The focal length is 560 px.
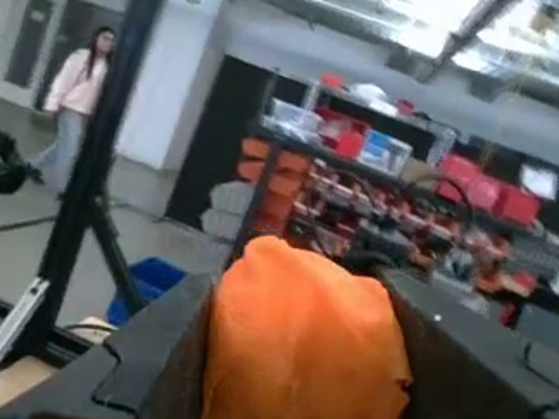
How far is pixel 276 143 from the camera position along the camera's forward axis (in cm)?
297.7

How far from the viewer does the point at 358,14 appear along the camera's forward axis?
4835mm

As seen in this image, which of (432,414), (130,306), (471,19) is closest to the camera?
(432,414)

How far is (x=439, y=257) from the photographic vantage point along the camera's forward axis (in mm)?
2428

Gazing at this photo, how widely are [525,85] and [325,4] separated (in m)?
1.786

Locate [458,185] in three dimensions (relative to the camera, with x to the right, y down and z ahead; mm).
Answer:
(765, -105, 2477)

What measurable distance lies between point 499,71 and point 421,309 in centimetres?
500.8

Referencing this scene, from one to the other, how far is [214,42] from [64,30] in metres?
1.405

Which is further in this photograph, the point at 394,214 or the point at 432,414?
the point at 394,214

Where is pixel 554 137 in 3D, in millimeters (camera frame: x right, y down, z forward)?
(2242, -596, 4735)

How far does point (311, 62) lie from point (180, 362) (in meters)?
5.045

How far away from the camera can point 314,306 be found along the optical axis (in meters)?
0.095

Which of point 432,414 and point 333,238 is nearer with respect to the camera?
point 432,414

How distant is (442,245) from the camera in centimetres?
242.9

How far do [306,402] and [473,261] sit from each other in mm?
2424

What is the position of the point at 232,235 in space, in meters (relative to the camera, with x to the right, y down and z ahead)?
(-0.262, 0.139, 3.010)

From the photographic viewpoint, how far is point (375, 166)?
115.90 inches

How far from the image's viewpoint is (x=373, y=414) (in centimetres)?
9.2

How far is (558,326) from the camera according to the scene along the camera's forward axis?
2.259 metres

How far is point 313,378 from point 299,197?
288.0cm

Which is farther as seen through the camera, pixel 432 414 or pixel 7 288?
pixel 7 288

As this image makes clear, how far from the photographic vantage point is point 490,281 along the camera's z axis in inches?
96.51

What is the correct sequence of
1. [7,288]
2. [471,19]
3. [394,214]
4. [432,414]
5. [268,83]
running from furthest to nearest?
[268,83] > [471,19] > [7,288] > [394,214] > [432,414]
